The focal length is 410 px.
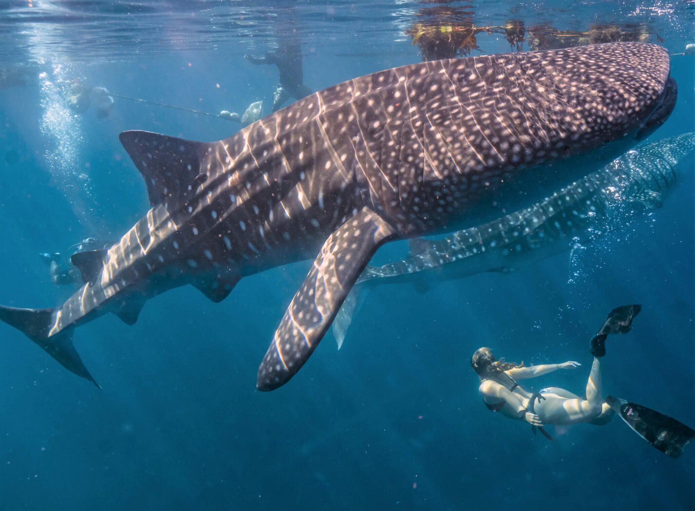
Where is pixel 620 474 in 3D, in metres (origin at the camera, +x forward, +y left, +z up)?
(12.78, -8.58, -6.88)

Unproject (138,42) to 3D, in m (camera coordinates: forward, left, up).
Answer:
(22.78, 11.70, 11.88)

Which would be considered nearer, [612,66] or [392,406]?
[612,66]

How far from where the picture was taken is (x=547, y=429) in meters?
13.6

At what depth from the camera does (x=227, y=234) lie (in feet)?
15.4

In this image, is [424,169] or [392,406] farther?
[392,406]

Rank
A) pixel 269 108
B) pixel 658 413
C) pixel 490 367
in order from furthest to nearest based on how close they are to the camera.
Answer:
pixel 269 108 > pixel 490 367 > pixel 658 413

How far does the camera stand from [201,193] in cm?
465

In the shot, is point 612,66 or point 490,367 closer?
point 612,66

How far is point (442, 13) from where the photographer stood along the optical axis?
43.7 feet

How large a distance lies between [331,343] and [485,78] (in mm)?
16675

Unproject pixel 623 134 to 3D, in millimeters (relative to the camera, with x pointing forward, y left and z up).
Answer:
(3080, -2090, 914)

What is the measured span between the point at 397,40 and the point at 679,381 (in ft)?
74.1

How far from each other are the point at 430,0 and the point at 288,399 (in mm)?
14867

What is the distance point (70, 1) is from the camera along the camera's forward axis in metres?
12.4

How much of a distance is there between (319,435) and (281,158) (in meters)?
13.1

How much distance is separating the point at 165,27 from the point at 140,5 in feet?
17.7

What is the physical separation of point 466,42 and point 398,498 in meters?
13.0

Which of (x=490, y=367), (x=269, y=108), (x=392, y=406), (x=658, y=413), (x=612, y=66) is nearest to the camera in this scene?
(x=612, y=66)

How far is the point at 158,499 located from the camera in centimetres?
1494

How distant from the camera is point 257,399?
55.0 feet

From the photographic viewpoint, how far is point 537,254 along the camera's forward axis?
35.1ft

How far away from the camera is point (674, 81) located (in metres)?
3.15
